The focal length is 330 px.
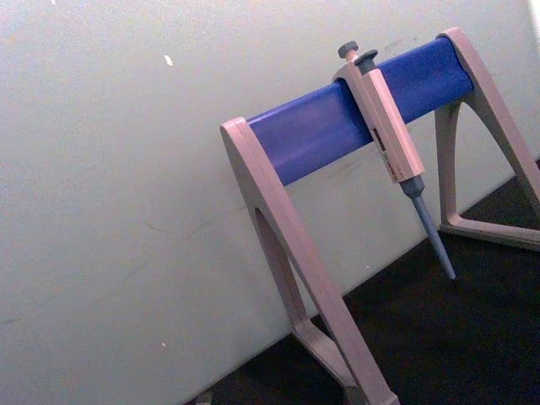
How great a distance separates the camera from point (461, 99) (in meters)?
0.362

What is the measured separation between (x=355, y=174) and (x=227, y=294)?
0.241m

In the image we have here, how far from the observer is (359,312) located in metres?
0.426

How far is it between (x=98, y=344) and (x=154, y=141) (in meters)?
0.245

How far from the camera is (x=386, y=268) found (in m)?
0.492

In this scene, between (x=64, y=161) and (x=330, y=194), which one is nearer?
(x=64, y=161)

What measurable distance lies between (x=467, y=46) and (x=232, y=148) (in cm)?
26.2

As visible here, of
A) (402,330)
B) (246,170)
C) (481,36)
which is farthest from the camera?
(481,36)

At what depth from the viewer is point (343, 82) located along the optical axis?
0.309m

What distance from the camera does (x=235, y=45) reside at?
40.0 centimetres

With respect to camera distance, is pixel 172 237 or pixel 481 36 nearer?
pixel 172 237

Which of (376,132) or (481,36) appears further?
(481,36)

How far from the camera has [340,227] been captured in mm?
473

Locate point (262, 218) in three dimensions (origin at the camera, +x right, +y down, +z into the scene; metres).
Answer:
(-0.009, 0.022, 0.336)

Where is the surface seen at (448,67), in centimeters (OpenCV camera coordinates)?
(18.1, -13.3, 33.7)

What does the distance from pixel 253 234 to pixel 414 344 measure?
223 millimetres

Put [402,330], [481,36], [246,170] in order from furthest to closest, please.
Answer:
[481,36], [402,330], [246,170]

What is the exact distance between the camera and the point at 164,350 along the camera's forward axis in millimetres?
410

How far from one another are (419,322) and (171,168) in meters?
0.332

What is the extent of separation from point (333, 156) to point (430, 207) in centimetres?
29.7

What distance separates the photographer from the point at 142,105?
0.370 metres

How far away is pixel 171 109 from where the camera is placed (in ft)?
1.251

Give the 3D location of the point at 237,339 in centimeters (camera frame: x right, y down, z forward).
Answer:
(-4.5, 19.0, 44.3)
